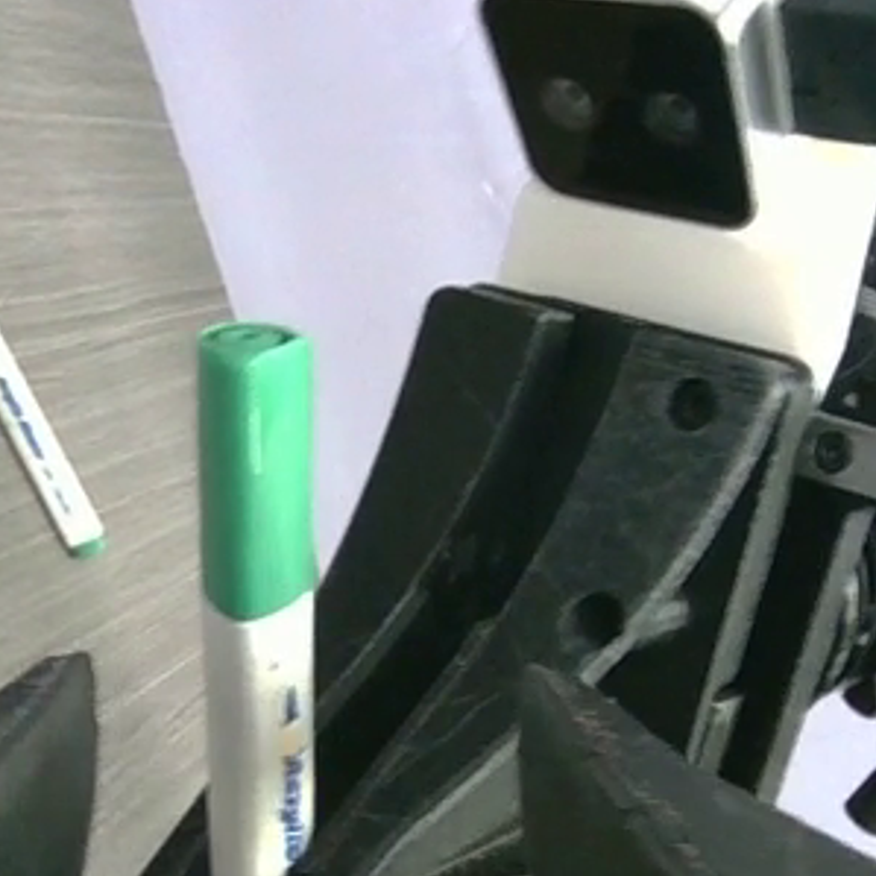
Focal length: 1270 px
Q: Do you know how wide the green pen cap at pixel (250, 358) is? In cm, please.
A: 1.2 centimetres
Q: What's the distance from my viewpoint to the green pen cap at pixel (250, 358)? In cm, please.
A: 12.8 centimetres
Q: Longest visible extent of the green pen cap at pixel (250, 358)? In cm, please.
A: 3.1 centimetres
